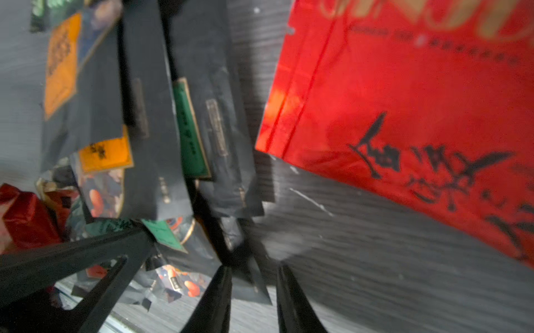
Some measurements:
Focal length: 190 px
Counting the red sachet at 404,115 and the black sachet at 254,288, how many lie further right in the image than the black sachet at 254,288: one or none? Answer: One.
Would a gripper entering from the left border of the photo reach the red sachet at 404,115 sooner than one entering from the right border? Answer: No.
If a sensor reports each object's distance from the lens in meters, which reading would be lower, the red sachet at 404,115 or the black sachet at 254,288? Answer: The red sachet.
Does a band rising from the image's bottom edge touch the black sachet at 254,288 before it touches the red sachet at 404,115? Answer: Yes.
